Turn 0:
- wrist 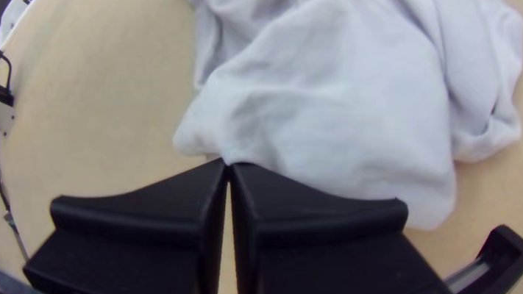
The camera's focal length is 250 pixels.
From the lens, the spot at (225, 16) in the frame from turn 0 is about 7 inches away.
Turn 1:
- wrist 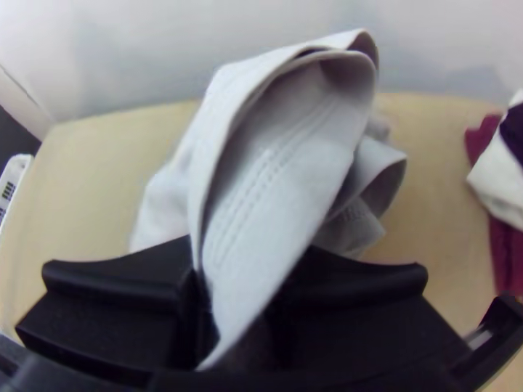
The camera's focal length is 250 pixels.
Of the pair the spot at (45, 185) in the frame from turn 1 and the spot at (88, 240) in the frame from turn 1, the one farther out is the spot at (45, 185) in the frame from turn 1.
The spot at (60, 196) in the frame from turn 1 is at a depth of 15 inches.
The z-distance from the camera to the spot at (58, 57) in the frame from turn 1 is 18 inches.
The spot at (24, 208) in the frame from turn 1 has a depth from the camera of 17 inches.
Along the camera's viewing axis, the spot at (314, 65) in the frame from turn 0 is 5 inches out.
